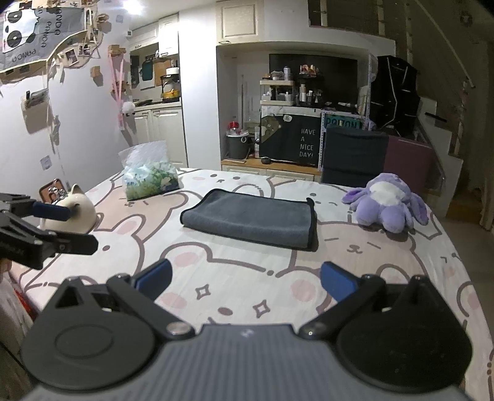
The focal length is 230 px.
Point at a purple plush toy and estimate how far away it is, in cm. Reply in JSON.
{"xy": [386, 201], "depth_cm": 48.7}
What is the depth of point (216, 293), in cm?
36.7
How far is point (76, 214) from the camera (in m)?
0.47
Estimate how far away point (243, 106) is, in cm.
251.2
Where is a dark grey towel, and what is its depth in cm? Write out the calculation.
Pixel: (240, 216)
Endpoints: (183, 211), (316, 224)
Apparent span = √((316 − 183)² + (224 − 211)²) = 134 px
Real span ≈ 31.1 cm
Distance = focal length × real span / apparent span = 230 × 31.1 / 134 = 53.4 cm
